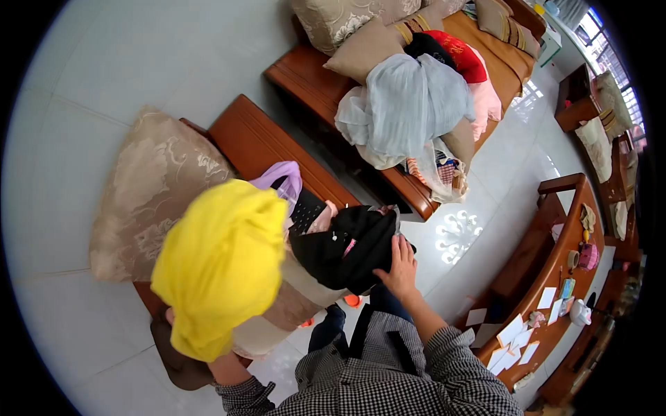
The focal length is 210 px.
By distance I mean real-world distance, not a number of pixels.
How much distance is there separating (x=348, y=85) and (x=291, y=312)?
0.896 m

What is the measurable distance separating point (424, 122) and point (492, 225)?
102.0 cm

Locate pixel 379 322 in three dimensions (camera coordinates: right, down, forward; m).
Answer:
(0.148, 0.336, 0.506)

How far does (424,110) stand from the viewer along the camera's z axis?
459 millimetres

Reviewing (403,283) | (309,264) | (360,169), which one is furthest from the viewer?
(360,169)

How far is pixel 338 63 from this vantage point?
472 mm

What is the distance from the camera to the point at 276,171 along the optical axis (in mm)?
556

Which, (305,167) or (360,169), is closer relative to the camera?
(305,167)

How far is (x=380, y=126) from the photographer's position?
494mm

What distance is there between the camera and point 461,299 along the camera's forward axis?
3.410ft

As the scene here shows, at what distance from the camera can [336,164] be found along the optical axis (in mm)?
1259

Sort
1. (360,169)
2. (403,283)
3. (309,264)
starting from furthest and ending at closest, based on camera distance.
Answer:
(360,169), (309,264), (403,283)

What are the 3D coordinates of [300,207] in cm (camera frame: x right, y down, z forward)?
(-7.2, 2.1, 59.1)

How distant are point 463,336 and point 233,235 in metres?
0.442

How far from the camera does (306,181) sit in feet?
1.957

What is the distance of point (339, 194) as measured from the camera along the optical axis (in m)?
0.586

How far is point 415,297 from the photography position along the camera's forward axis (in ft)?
1.318

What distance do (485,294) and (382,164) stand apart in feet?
3.816

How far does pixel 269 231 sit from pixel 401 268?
307mm

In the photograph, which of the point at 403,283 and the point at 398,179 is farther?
the point at 398,179

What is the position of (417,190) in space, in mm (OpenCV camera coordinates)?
(256, -27, 564)

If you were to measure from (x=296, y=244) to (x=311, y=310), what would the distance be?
385 millimetres

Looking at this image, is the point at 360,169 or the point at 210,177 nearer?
the point at 210,177
